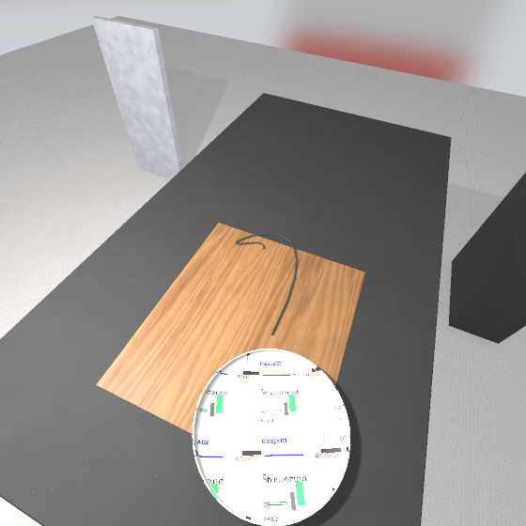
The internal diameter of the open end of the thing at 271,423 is 23.3 centimeters.
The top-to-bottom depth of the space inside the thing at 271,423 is 1.8 centimeters.
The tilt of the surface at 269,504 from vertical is 69°.
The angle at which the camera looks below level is 51°.
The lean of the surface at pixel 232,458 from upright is 90°.
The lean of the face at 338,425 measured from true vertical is 63°.
